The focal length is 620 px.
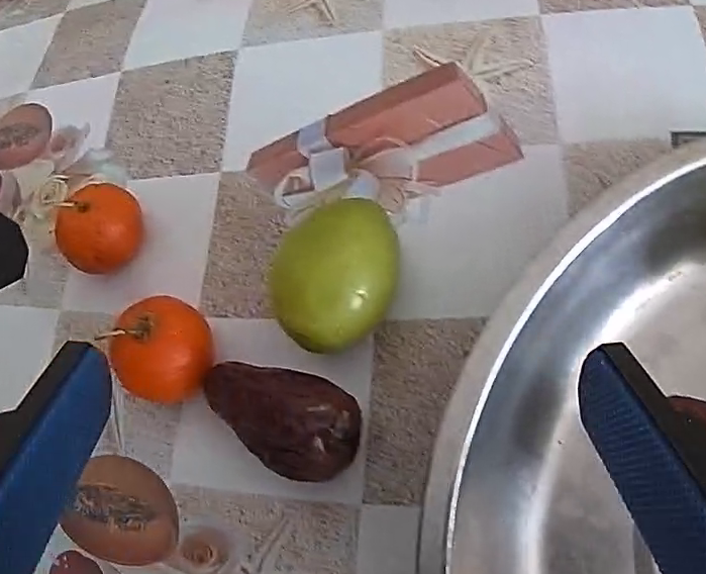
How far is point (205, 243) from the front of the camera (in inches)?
9.02

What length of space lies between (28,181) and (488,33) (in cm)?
22.0

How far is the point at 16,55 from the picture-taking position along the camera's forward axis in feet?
1.007

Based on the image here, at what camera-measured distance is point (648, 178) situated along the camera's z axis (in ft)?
0.532

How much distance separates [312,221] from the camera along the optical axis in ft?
0.610

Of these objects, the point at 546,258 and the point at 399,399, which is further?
the point at 399,399

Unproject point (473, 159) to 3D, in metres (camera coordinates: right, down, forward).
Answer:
(0.042, -0.044, 0.210)

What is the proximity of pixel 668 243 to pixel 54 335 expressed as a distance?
22.5cm

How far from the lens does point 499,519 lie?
15.8 centimetres

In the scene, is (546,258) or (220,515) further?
(220,515)

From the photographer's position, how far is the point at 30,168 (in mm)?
270

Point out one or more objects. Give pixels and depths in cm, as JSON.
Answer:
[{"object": "steel bowl", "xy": [557, 546], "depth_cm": 16.1}, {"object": "green fruit", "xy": [334, 260], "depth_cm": 17.7}, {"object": "date", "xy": [286, 419], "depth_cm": 16.4}]

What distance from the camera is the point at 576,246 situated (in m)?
0.161

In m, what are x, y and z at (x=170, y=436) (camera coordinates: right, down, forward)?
(-0.061, 0.052, 0.202)

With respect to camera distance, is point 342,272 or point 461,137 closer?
point 342,272

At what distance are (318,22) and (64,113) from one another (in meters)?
0.135

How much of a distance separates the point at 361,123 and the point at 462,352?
0.307 feet

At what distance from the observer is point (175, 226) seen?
0.772 ft
